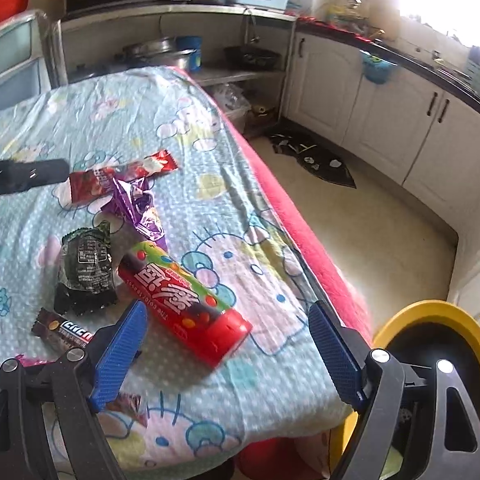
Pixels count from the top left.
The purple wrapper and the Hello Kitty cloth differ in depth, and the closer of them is the Hello Kitty cloth.
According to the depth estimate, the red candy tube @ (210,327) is 4.9 in from the camera.
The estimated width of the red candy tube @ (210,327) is 1.3 in.
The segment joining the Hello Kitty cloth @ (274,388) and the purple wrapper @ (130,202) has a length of 6.3 in.
